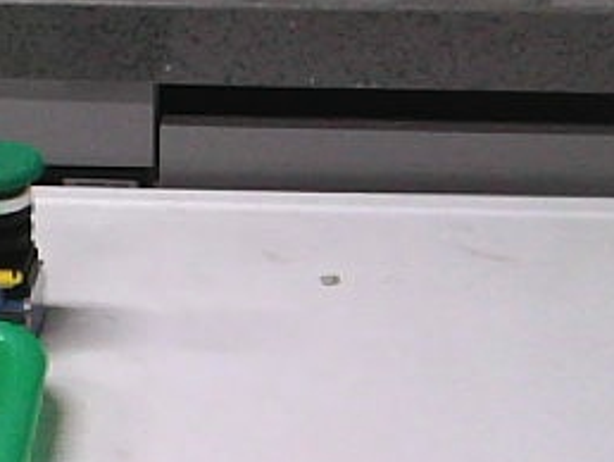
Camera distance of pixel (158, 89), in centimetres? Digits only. 58.0
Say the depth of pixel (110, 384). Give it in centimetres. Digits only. 43.9
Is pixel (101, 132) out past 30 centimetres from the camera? Yes
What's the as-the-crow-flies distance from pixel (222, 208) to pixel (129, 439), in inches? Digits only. 7.7
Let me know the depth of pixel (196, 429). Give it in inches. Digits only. 16.5
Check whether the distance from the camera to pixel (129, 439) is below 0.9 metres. Yes
